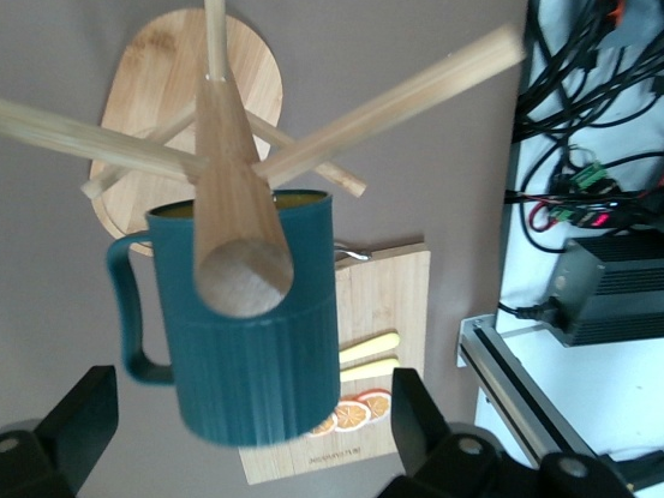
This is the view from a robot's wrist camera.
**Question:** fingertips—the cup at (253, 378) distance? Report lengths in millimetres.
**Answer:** 6 millimetres.

